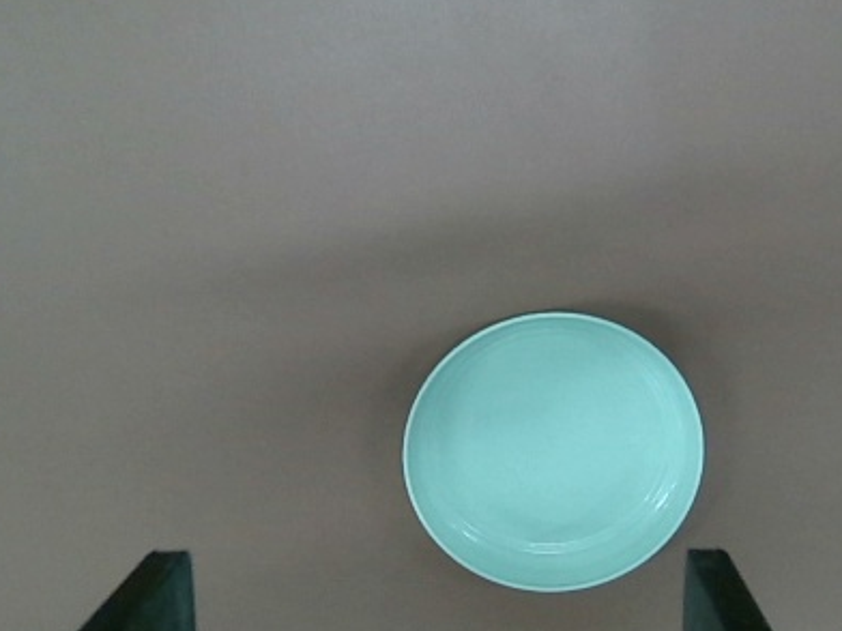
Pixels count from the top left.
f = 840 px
| the green plate at x=553, y=447 distance along gripper axis | 39.3 centimeters |
